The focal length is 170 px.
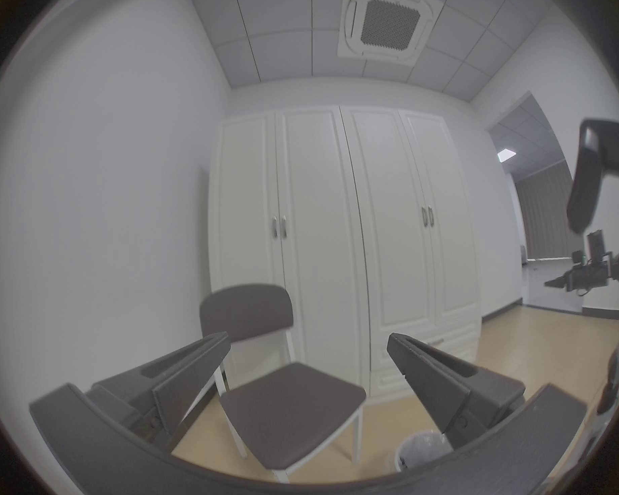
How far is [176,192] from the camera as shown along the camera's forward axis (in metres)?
0.856

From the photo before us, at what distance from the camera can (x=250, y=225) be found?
84.7cm

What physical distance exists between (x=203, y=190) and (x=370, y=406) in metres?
1.826

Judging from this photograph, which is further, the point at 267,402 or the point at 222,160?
the point at 222,160

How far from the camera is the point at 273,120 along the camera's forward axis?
2.946 feet

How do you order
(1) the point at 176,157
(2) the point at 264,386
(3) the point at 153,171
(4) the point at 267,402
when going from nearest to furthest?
(4) the point at 267,402
(2) the point at 264,386
(3) the point at 153,171
(1) the point at 176,157

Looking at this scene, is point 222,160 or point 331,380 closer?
point 331,380

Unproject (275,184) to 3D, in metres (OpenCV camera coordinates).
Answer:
(-0.175, -0.323, 0.862)

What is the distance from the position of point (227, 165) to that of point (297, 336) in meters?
0.989

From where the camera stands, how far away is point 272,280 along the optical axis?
824mm

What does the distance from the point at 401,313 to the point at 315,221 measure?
0.647 m

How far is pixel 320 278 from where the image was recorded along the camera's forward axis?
82.3cm

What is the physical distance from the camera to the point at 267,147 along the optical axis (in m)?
0.882

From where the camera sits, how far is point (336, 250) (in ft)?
2.735

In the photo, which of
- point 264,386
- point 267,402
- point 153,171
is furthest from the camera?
point 153,171

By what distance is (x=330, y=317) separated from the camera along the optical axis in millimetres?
808

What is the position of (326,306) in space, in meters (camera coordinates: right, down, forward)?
(0.081, 0.281, 0.812)

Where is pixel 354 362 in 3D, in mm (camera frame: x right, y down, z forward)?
(234, 592, 785)

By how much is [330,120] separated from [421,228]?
805 mm

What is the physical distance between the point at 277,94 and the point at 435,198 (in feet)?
5.994

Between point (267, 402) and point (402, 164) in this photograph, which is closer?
point (267, 402)

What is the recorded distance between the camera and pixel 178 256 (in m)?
0.850

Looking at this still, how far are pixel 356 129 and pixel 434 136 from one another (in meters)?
0.549
